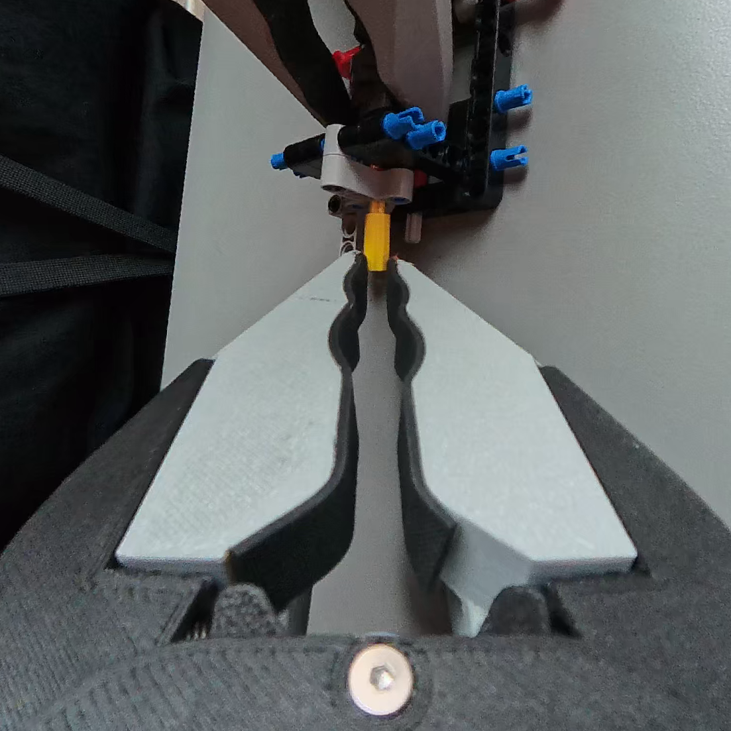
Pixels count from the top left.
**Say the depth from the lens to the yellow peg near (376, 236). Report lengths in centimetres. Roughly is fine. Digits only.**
14

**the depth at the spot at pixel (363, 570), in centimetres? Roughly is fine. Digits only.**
17

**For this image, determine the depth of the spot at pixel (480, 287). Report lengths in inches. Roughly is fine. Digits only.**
6

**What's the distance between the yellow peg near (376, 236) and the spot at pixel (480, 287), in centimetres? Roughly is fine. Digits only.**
3

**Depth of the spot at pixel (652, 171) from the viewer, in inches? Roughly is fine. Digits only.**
4

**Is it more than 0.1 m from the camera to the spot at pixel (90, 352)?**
Yes

